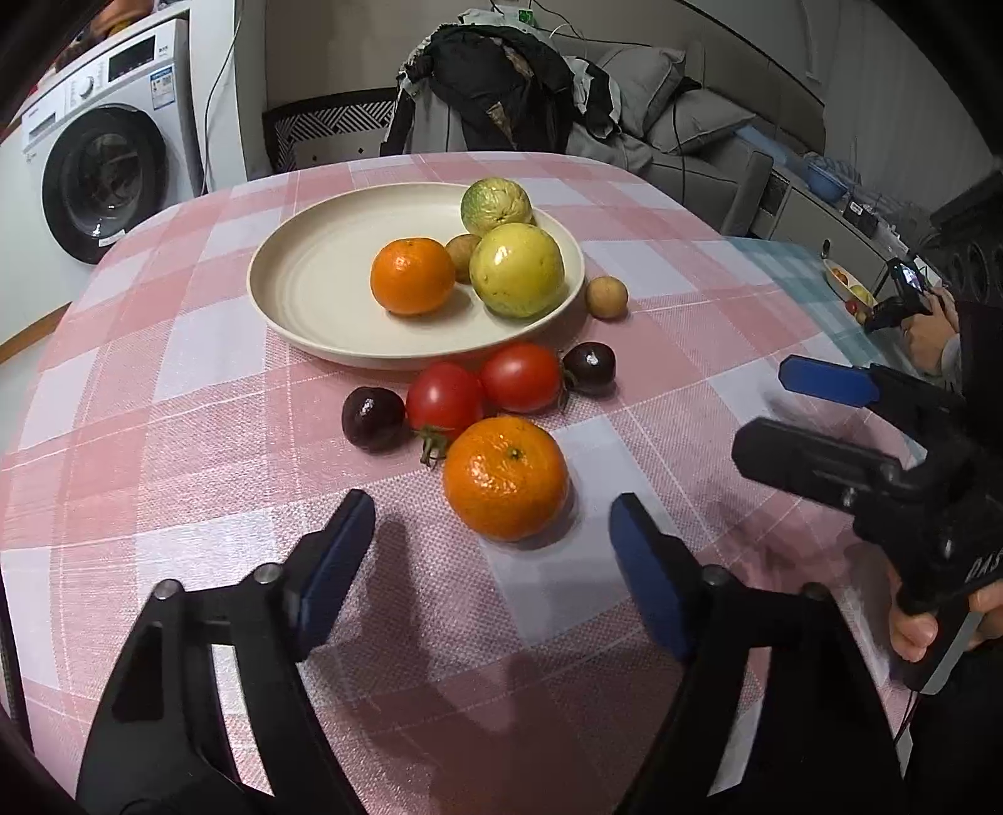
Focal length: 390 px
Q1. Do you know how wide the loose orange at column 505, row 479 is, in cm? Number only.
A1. 4.1

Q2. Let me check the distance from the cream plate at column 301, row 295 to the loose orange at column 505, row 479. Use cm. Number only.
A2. 16.8

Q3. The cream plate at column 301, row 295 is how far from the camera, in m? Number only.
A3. 0.203

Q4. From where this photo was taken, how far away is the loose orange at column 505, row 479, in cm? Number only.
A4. 11.4

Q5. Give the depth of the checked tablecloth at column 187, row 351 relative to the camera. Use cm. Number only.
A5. 17.3

